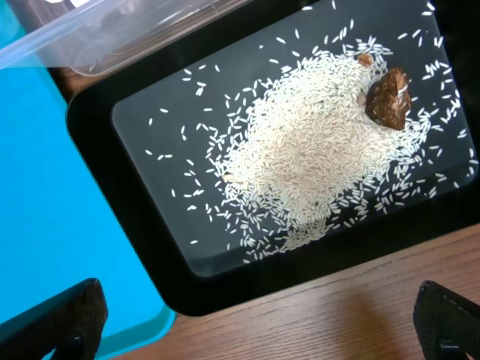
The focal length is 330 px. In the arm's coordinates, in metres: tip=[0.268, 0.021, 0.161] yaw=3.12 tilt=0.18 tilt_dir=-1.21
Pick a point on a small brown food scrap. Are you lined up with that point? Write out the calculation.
Small brown food scrap: at (388, 100)
Spot straight below the gripper: (273, 168)
Offset right in the image ≈ 0.073 m
Offset up in the image ≈ 0.053 m
Image right, in the arm's axes = (cos(yaw), sin(yaw)) = (cos(3.12), sin(3.12)) = (-1.000, 0.022)
Image up, in the arm's axes = (-sin(yaw), cos(yaw)) = (-0.022, -1.000)
Move = offset right × image right + offset up × image up = 0.073 × (-1.000, 0.022) + 0.053 × (-0.022, -1.000) = (-0.074, -0.051) m
Goal = tip + move = (0.268, 0.021) + (-0.074, -0.051) = (0.194, -0.030) m
Distance to move = √((-0.074)² + (-0.051)²) = 0.090 m
Lined up (within 0.02 m)? 0.090 ≥ 0.02, so no
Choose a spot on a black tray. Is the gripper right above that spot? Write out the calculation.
Black tray: at (204, 283)
Spot straight below the gripper: (273, 168)
Offset right in the image ≈ -0.058 m
Offset up in the image ≈ -0.104 m
Image right, in the arm's axes = (cos(yaw), sin(yaw)) = (cos(3.12), sin(3.12)) = (-1.000, 0.022)
Image up, in the arm's axes = (-sin(yaw), cos(yaw)) = (-0.022, -1.000)
Move = offset right × image right + offset up × image up = -0.058 × (-1.000, 0.022) + (-0.104) × (-0.022, -1.000) = (0.060, 0.103) m
Goal = tip + move = (0.268, 0.021) + (0.060, 0.103) = (0.328, 0.124) m
Distance to move = √(0.060² + 0.103²) = 0.119 m
Lined up (within 0.02 m)? 0.119 ≥ 0.02, so no
